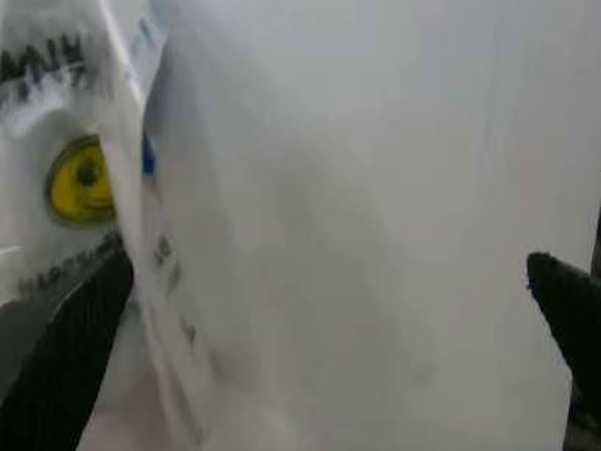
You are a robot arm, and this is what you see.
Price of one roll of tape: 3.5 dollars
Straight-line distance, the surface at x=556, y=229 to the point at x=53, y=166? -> 49.0 cm
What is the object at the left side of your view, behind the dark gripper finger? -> It looks like a white plastic bag or wrapping with dark lettering and a yellow smiley face.
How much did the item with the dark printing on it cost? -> I can't tell from the photo.
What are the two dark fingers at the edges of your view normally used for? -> They are normally used for gripping and holding objects.
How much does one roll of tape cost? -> 3.5 dollars
